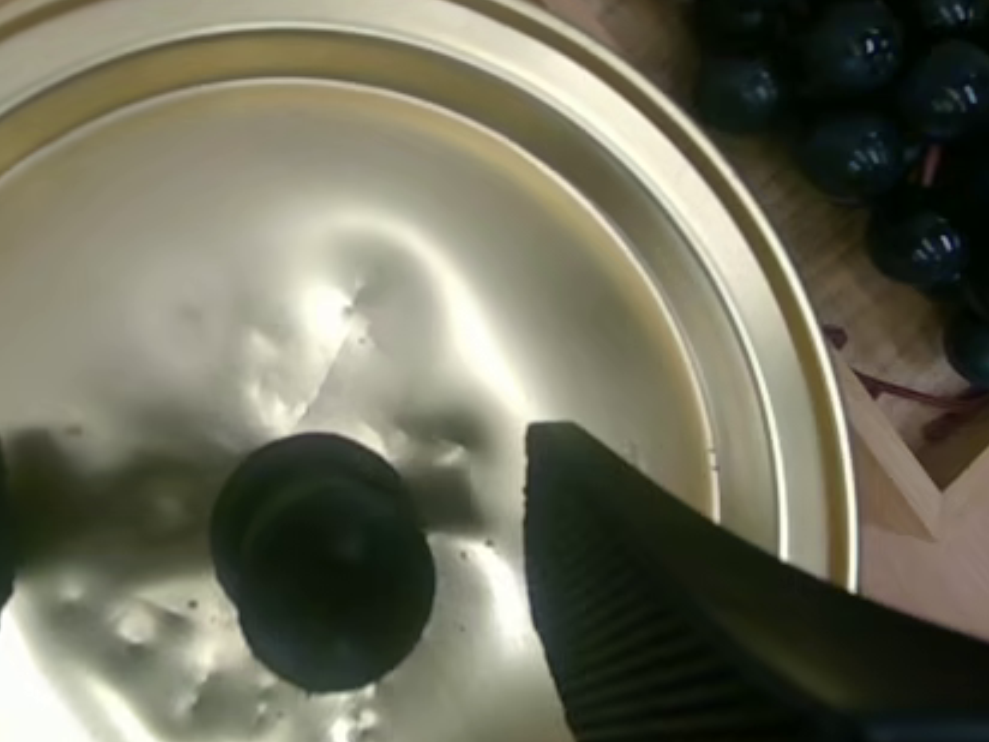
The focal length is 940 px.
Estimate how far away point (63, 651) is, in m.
0.124
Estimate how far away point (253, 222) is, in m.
0.137
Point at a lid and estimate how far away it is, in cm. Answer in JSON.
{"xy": [306, 250], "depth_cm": 13.7}
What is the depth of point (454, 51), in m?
0.142
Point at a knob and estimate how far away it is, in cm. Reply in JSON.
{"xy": [320, 555], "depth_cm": 10.5}
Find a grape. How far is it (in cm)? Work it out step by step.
Pixel: (884, 56)
Edge pixels: (846, 3), (855, 96)
Span in the image = sqrt((855 - 846)^2 + (96 - 3)^2) = 93 px
Physical span: about 1.9 cm
Distance = focal length * physical span / span in the image = 940 * 1.9 / 93 = 19.2 cm
